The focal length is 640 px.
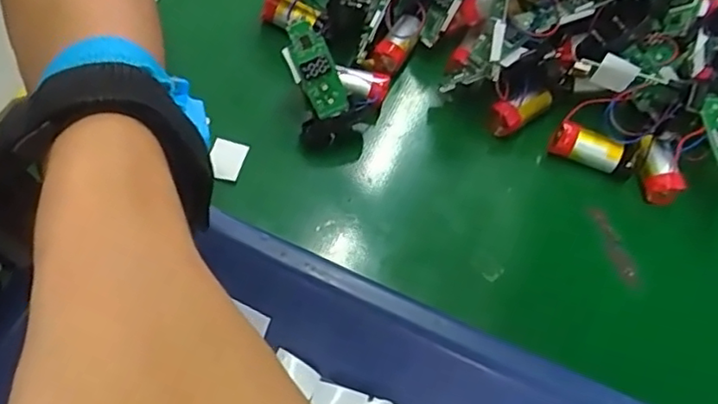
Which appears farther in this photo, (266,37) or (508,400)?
(266,37)

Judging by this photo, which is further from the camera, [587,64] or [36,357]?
[587,64]

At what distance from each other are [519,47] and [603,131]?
5.3cm

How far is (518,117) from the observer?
29.5cm

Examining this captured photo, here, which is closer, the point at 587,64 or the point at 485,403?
the point at 485,403

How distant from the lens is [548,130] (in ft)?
1.059

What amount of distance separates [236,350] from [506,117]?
0.207m

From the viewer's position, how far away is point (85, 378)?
10.7 cm

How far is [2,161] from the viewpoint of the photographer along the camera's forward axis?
15.9 centimetres

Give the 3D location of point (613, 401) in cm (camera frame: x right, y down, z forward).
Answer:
(8.3, 6.6, 21.8)

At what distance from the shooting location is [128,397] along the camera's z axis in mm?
107

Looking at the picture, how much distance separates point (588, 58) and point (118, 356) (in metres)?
0.240

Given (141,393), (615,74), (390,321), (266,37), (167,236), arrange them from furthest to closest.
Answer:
(266,37) → (615,74) → (390,321) → (167,236) → (141,393)

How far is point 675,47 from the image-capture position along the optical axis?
298 mm

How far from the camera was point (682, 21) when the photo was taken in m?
0.306

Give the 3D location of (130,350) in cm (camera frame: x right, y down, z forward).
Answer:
(-4.0, 2.6, 11.1)

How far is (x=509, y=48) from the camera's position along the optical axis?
11.45 inches

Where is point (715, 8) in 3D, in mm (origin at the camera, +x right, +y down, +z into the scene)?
(171, -94, 314)

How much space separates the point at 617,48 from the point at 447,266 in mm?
119

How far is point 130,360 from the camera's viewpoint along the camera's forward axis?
0.360ft

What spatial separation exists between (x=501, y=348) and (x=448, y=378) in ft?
0.070

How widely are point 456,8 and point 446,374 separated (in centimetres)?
16.7

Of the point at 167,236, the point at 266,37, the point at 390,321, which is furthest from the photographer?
the point at 266,37
